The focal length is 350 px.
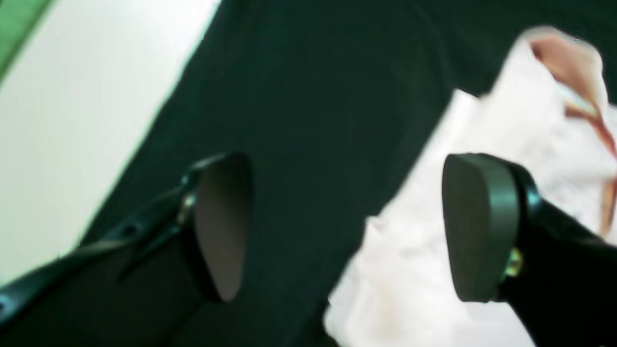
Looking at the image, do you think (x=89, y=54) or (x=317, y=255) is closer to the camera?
(x=317, y=255)

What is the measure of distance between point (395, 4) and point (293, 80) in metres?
0.091

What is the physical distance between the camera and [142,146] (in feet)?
1.101

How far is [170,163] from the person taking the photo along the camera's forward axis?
315 millimetres

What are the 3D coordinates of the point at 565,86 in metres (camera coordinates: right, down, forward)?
(0.152, -0.052, 0.192)

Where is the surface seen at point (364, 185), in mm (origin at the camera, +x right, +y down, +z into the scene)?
(38, 8, 231)

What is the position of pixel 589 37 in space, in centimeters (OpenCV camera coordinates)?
(17.0, -8.3, 19.5)

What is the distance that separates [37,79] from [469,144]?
47.7cm

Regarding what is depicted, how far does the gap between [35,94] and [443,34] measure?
446 millimetres

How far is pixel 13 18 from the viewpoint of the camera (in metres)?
0.490

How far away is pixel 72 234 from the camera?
1.173 feet

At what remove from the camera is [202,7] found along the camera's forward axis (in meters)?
0.337

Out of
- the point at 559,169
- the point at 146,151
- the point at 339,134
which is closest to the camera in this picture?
the point at 559,169

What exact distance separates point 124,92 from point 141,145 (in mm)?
64

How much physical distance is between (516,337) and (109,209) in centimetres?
33.8

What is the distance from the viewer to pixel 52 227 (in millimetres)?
375

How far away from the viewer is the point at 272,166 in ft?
0.875

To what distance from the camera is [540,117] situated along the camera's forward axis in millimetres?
189

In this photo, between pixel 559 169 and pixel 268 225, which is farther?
pixel 268 225

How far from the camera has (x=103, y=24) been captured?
40.6 centimetres

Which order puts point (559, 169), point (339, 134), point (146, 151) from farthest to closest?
point (146, 151) > point (339, 134) > point (559, 169)

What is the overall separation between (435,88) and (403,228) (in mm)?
95

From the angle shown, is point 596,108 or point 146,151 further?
point 146,151
